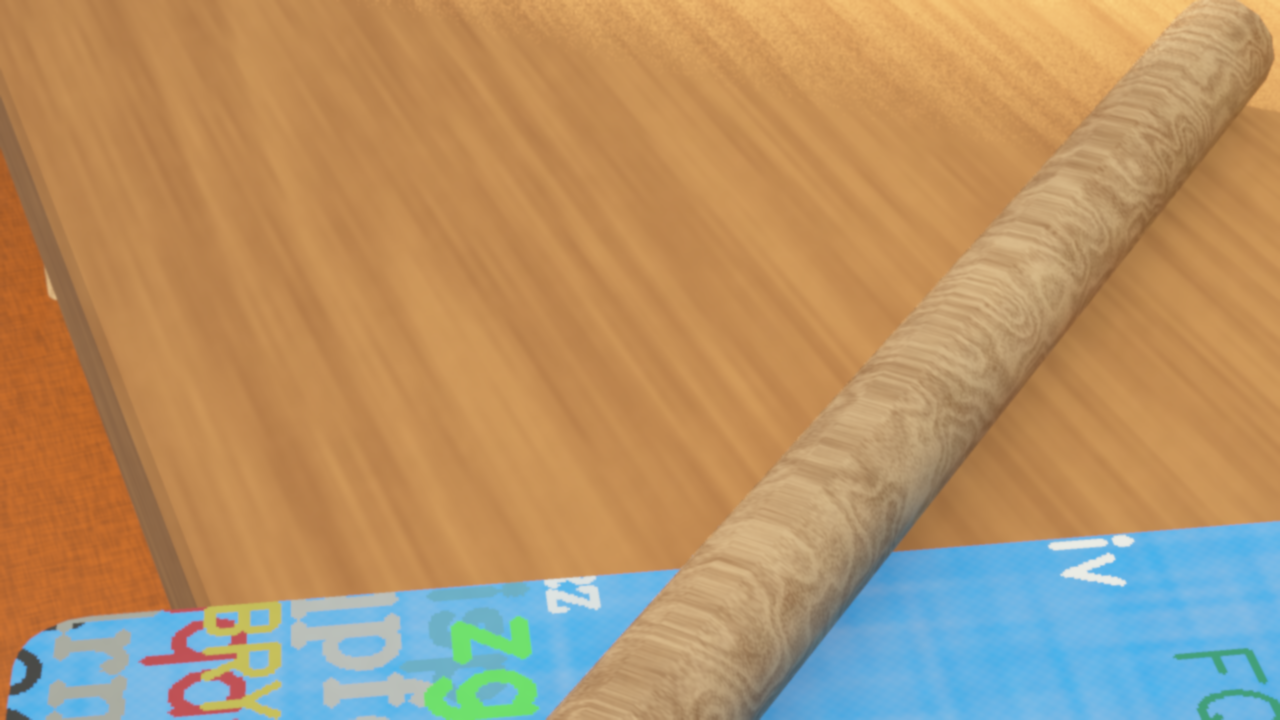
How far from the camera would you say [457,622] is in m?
0.428

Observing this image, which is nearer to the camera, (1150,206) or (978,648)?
(978,648)

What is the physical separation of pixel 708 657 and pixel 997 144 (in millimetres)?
223

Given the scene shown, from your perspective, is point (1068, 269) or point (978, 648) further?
point (1068, 269)

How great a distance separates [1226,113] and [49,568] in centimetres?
130.3

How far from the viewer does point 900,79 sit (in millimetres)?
600

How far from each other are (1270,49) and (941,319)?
0.156 metres

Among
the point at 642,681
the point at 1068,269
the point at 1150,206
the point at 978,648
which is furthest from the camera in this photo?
the point at 1150,206

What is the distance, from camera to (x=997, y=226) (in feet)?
1.615

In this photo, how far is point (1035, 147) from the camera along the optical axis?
0.571m

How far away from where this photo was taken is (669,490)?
461 millimetres

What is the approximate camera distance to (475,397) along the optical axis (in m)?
0.487

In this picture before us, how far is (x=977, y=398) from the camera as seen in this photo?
1.478 feet

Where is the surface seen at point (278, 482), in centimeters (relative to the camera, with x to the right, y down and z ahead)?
(-6.6, 2.2, 46.4)

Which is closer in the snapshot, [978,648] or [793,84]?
[978,648]

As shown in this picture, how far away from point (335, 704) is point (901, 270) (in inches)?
6.76

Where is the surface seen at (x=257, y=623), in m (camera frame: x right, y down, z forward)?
(-0.065, 0.045, 0.429)

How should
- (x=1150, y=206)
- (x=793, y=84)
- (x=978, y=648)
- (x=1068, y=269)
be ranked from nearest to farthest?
(x=978, y=648), (x=1068, y=269), (x=1150, y=206), (x=793, y=84)

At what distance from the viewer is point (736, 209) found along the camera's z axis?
54.8cm

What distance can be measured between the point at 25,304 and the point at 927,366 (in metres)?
1.660

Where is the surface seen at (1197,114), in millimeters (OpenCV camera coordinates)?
(118, -52, 538)

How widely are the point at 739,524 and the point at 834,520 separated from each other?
0.052 feet

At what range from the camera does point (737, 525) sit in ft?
1.345
